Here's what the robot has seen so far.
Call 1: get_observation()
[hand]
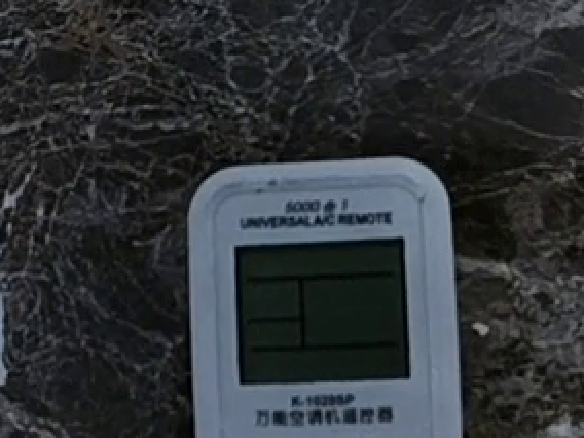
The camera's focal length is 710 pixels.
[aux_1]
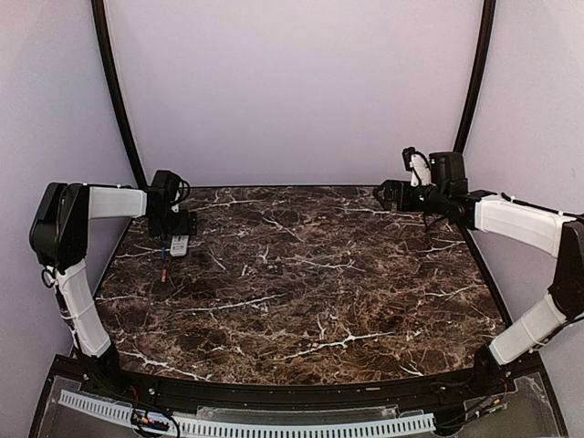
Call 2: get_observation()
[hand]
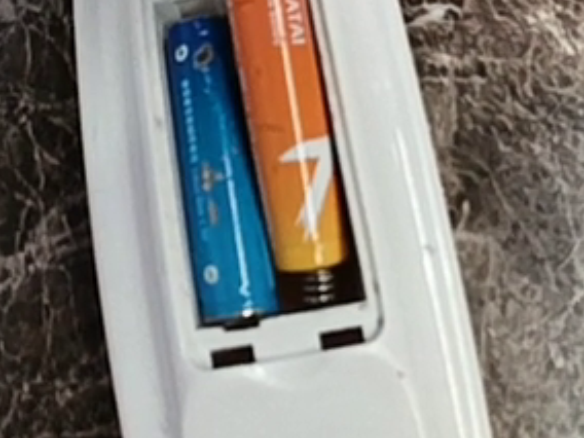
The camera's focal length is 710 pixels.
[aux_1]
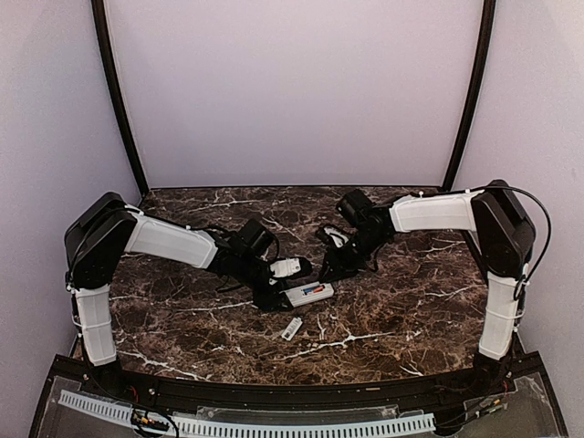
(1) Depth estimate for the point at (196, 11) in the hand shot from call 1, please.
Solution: Roughly 15.9 cm from the viewpoint.
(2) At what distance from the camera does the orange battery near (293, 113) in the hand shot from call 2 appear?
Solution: The orange battery near (293, 113) in the hand shot from call 2 sits about 8.6 cm away.
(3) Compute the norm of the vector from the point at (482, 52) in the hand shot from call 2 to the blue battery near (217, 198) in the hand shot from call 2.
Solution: My estimate is 5.5 cm.
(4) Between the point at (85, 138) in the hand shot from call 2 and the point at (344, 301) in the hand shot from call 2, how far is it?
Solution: I'd say 4.2 cm.
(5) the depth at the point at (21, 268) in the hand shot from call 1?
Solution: Roughly 15.5 cm.
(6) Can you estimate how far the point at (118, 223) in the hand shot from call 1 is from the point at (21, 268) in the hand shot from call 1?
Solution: Just about 2.6 cm.
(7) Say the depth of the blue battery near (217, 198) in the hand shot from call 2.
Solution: Roughly 8.8 cm from the viewpoint.
